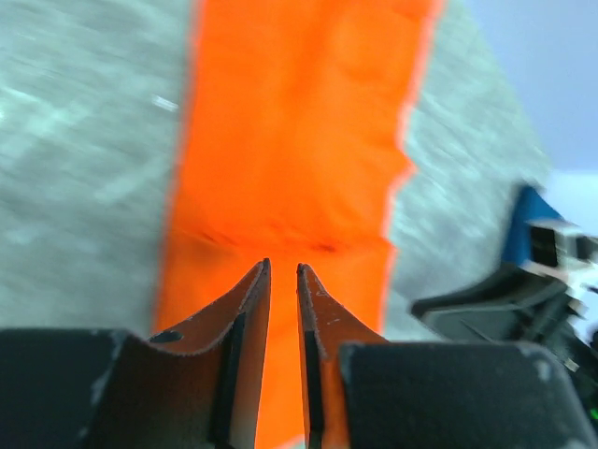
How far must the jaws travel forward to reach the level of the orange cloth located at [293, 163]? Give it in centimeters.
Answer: About 13.1 cm.
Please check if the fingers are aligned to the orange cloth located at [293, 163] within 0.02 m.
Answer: Nope.
